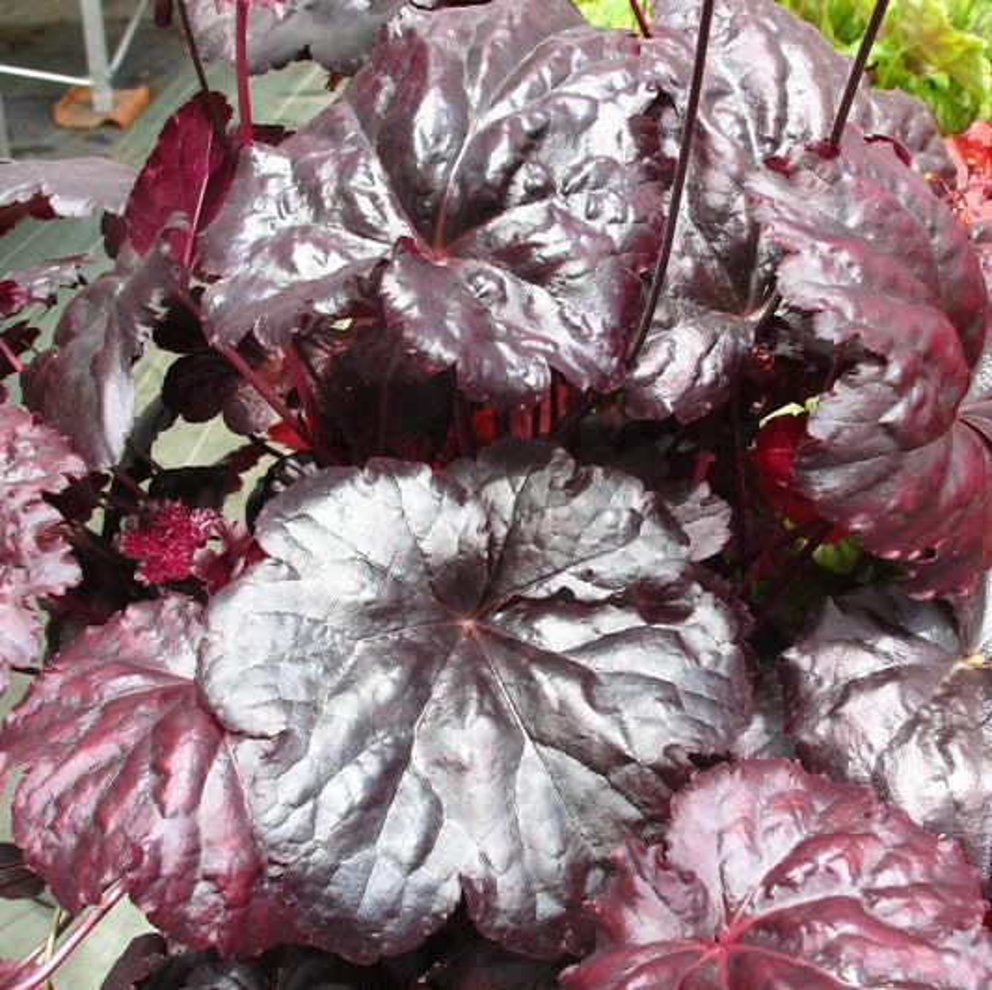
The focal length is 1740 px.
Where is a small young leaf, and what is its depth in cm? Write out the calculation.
Pixel: (101, 356)
Edge pixels: (67, 436), (155, 248)
Size in the image = sqrt((155 - 67)^2 + (436 - 248)^2) = 208 px
Physical size: about 4.8 cm
Distance from the camera = focal length * physical size / size in the image = 1740 * 4.8 / 208 = 40.2 cm
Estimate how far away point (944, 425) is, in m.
0.367
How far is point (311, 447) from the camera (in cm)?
45.4
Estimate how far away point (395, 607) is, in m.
0.375
